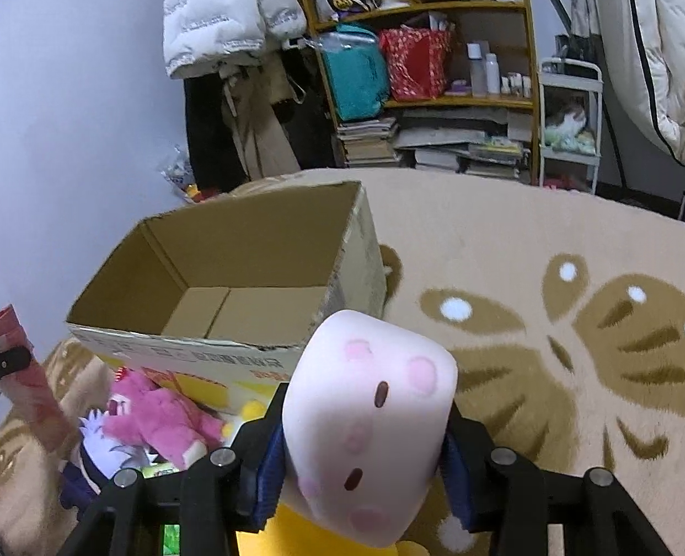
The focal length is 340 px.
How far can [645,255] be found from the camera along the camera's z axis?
26.9cm

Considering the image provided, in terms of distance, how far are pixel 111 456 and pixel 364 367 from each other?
0.230 metres

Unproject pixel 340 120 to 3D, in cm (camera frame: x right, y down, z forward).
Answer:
(-1.3, -55.1, 110.4)

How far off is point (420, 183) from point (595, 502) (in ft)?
1.596

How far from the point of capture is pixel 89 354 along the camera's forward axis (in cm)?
36.5

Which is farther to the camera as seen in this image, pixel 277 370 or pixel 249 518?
pixel 277 370

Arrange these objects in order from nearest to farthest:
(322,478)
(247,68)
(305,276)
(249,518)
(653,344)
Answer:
(249,518) → (322,478) → (653,344) → (305,276) → (247,68)

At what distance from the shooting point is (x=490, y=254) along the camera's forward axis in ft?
1.063

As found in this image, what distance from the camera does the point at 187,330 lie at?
33.5cm

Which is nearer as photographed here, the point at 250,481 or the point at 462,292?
the point at 250,481

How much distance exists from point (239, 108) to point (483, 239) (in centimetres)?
102.1

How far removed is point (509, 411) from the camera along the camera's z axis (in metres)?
0.199

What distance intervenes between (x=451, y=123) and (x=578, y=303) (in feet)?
3.157

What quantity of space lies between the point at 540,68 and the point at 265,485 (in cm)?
107.2

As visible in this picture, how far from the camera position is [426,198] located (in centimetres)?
44.7

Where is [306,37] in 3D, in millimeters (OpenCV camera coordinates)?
(-128, -793, 908)

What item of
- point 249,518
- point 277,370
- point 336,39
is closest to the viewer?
point 249,518

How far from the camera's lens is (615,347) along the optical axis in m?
0.203

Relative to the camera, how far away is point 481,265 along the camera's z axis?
0.315 meters

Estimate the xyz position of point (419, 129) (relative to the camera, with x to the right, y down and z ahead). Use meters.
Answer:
(0.258, -0.515, 1.073)

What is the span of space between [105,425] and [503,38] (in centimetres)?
138.0

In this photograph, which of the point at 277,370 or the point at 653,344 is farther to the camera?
the point at 653,344

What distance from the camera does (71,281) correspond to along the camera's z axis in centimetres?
94.5
